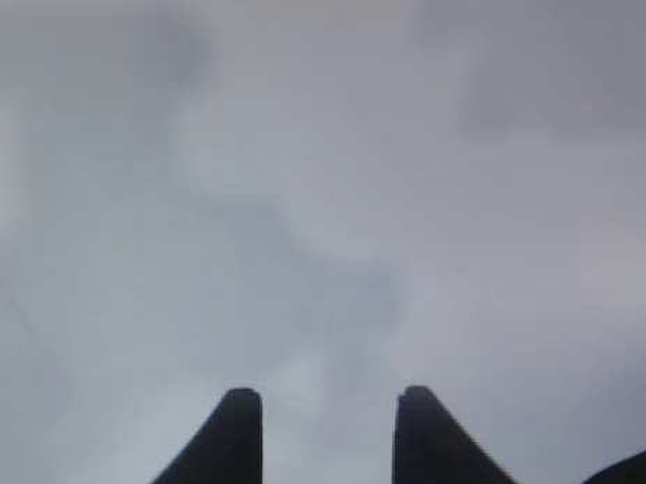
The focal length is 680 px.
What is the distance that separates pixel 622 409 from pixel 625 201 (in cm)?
6.8

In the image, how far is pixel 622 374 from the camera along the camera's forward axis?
0.228 m

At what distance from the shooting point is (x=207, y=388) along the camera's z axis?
245 mm

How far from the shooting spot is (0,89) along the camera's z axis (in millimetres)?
247

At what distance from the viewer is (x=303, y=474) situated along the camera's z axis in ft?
0.799

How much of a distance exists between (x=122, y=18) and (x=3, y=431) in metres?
0.157

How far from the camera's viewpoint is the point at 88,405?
251 mm

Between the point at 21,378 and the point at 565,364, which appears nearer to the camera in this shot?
the point at 565,364

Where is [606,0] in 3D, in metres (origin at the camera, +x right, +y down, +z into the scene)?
(0.089, -0.076, 0.220)

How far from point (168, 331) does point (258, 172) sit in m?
0.066

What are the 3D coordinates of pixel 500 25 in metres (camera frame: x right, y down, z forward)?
(0.057, -0.070, 0.225)

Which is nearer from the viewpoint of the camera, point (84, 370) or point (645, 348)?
point (645, 348)

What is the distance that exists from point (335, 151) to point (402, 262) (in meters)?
0.044

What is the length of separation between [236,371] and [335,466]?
48mm

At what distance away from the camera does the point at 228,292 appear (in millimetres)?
242

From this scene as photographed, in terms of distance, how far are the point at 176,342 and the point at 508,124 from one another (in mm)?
137

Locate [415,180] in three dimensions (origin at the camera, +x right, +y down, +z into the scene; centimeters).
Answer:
(3.1, -2.1, 23.2)

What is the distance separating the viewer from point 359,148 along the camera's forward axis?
0.233 meters

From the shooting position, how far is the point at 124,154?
242mm

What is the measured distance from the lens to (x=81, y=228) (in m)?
0.246
